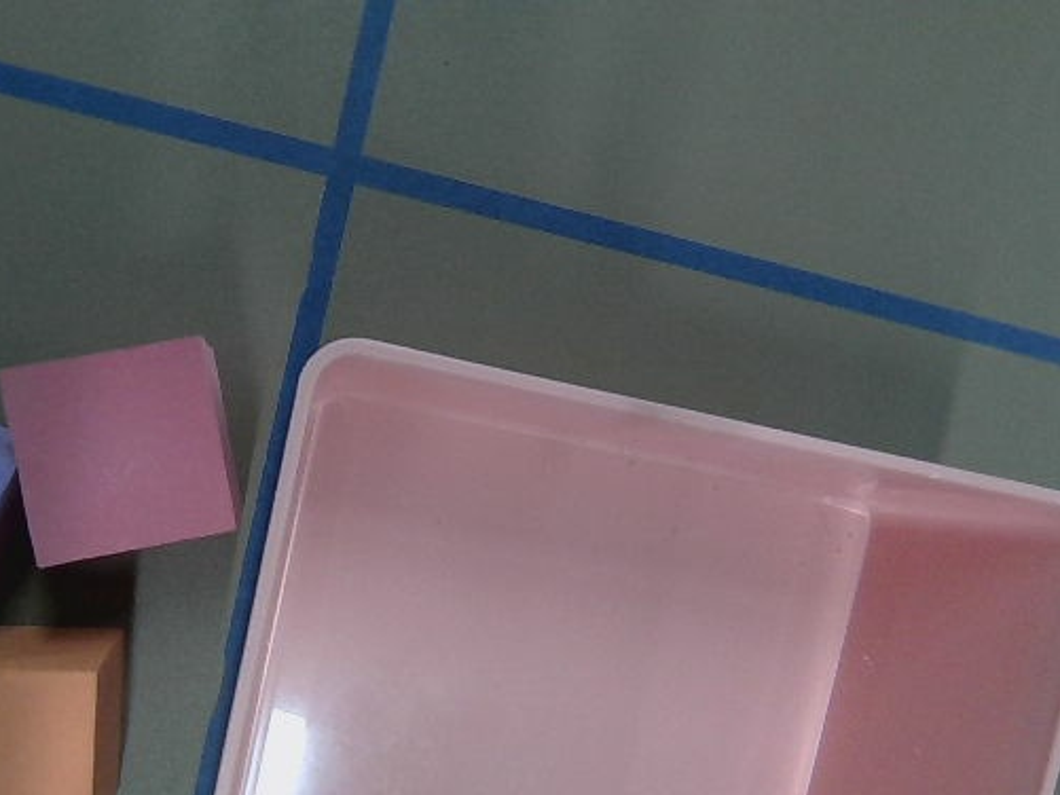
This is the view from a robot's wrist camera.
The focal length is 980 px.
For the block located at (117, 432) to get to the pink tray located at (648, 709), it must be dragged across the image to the right.
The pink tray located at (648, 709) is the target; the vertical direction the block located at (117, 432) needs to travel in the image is down.
